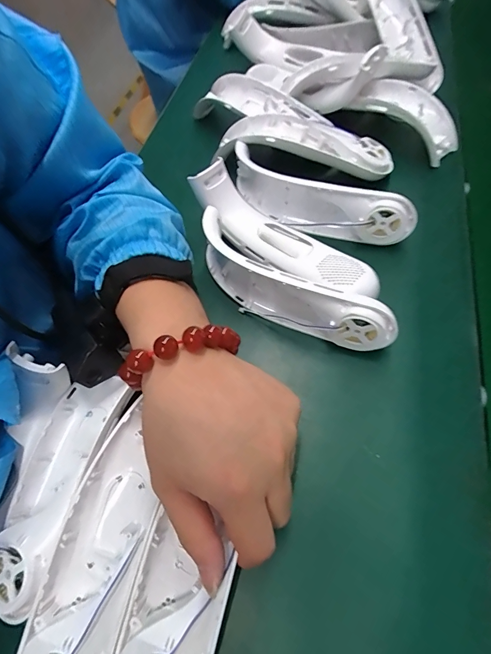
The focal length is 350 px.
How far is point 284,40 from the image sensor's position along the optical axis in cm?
48.8

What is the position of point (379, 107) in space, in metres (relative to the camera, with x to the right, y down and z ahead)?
(0.150, -0.247, 0.397)

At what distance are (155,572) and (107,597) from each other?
0.03m

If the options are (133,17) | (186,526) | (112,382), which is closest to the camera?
(186,526)

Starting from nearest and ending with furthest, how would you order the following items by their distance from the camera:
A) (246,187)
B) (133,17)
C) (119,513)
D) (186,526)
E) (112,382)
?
1. (186,526)
2. (119,513)
3. (112,382)
4. (246,187)
5. (133,17)

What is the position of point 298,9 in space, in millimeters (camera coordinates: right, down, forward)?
(83, -499, 553)

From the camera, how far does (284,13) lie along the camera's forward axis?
546 mm

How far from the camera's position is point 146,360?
0.20m

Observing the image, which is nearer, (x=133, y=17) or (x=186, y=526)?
(x=186, y=526)

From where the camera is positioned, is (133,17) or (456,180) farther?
(133,17)

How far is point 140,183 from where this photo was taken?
0.29m

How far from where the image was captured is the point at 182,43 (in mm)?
715

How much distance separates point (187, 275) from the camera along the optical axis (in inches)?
9.77

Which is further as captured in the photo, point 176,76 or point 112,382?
point 176,76

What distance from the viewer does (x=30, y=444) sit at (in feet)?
0.82

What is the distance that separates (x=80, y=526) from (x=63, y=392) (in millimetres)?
87

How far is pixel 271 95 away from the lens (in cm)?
42.4

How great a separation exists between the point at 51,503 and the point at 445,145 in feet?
1.65

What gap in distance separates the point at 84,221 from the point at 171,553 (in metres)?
0.24

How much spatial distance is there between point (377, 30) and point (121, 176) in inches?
16.77

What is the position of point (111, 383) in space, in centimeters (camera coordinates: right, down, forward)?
(-10.0, 4.2, 26.4)

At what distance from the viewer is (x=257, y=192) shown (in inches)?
15.09

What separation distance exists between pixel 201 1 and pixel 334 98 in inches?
16.59
